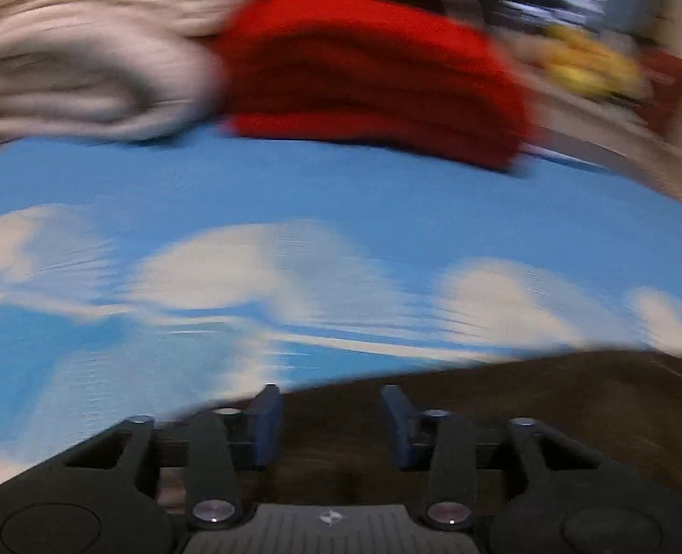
- the surface at (217, 342) depth (from camera): 12.0 inches
- depth gap the surface at (202, 273) vs the surface at (244, 395): 3.5 inches
- nearest pick (the surface at (665, 250), the surface at (61, 48)): the surface at (61, 48)
- farther object (the surface at (392, 277) | the surface at (261, 345)): the surface at (392, 277)
